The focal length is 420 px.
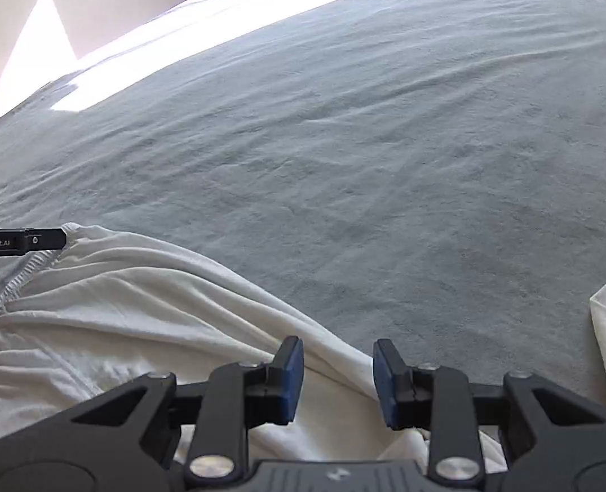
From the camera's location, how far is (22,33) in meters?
1.213

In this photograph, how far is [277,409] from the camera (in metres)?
0.090

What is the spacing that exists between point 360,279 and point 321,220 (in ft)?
0.218

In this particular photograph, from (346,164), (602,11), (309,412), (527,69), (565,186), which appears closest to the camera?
(309,412)

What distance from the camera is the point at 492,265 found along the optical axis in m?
0.247

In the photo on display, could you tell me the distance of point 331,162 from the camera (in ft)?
1.175

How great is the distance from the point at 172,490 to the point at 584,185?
1.113 feet

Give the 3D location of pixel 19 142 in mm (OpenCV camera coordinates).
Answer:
(-534, -190, 636)

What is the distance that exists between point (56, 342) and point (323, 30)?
610mm

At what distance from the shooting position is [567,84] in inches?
15.26

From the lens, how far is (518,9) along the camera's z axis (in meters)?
0.603

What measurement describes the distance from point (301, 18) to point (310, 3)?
0.431 ft

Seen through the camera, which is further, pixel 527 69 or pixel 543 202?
pixel 527 69

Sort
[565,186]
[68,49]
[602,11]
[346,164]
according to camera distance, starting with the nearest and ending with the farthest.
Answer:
[565,186] < [346,164] < [602,11] < [68,49]

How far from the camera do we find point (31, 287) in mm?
316

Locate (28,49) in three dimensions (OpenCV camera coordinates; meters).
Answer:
(-1.107, -0.767, 1.266)

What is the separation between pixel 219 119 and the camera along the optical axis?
465 mm

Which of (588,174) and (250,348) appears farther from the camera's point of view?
(588,174)

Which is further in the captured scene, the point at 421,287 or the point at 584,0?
the point at 584,0

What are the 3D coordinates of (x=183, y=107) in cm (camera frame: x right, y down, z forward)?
(-15.9, -18.0, 51.4)

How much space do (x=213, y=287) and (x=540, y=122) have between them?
1.074ft

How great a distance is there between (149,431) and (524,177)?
1.039 ft

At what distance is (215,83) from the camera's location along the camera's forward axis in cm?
55.5
